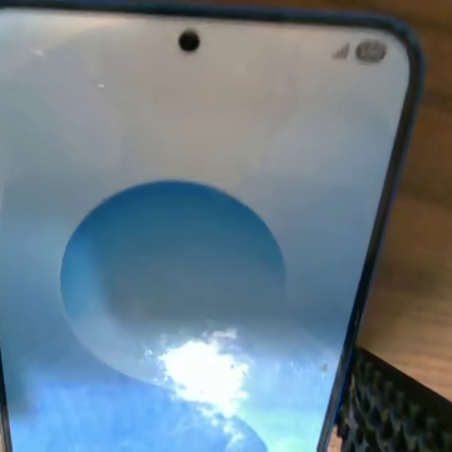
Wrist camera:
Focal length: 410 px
[request] Is the phone near [186, 131] less than 3 centimeters from where the fingers end? Write 1 for yes and 0 for no.
[reply] 0
